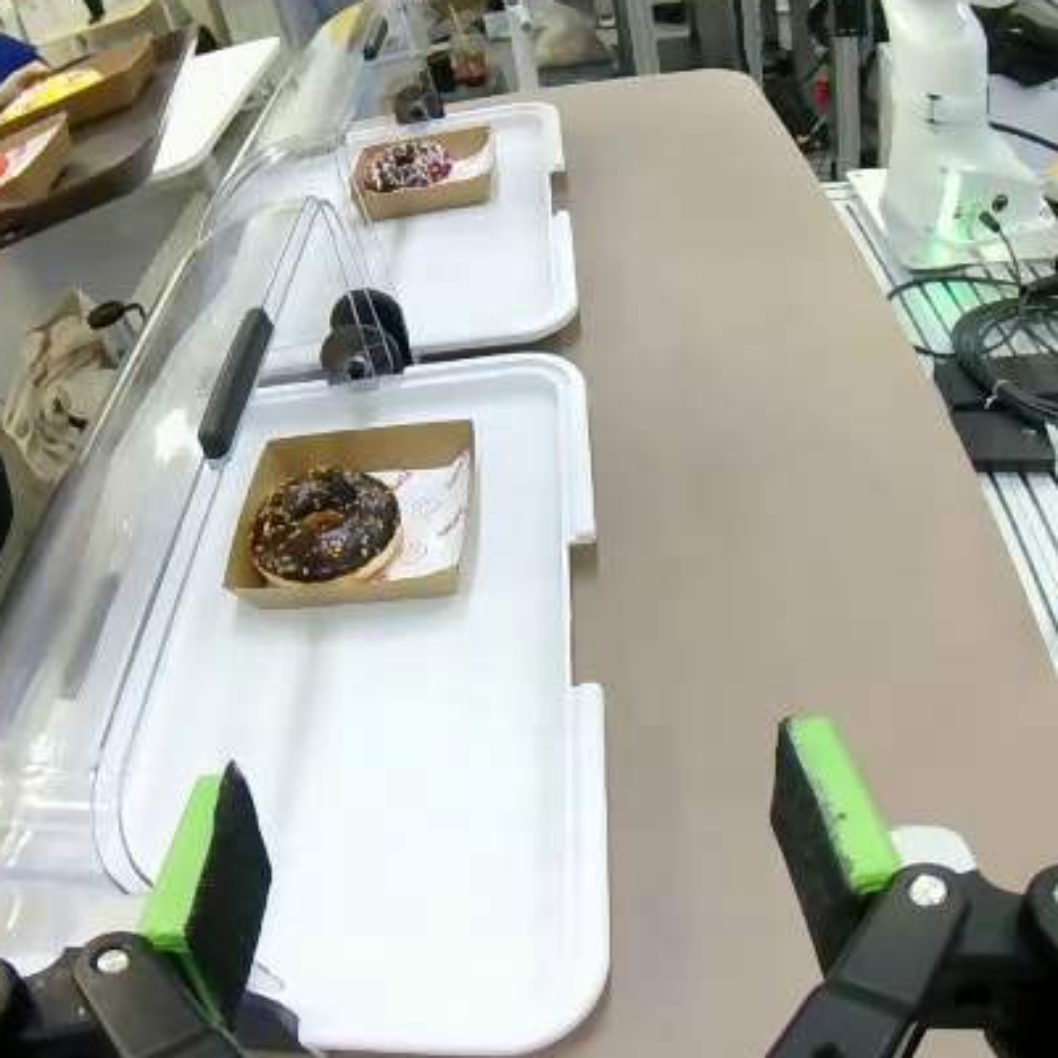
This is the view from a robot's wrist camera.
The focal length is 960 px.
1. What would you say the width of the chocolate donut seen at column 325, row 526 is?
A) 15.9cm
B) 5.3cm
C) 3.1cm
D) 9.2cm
D
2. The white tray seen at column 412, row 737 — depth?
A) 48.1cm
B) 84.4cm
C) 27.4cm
A
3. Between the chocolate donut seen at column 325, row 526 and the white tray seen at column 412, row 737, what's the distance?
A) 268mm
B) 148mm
B
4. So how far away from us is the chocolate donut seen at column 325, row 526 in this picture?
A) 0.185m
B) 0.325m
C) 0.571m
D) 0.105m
C
